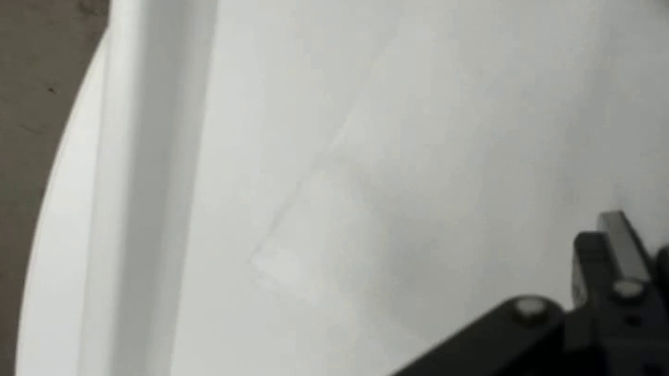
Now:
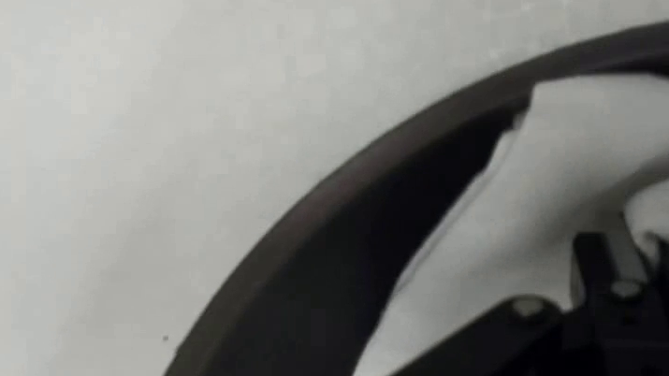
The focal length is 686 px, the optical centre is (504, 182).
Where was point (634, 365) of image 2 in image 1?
on the gripper
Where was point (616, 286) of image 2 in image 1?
on the gripper
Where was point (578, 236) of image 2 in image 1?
moved
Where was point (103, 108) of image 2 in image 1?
out of view
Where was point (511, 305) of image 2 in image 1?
on the gripper
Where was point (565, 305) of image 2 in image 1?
moved
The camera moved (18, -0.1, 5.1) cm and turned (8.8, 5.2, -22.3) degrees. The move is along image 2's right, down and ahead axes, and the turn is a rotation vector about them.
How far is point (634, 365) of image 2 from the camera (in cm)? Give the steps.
Same point in image 1: it moves with the camera, so can't triangulate
Estimated depth ~ 10.0 cm
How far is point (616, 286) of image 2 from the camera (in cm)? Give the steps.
Same point in image 1: it moves with the camera, so can't triangulate
Estimated depth ~ 13.0 cm
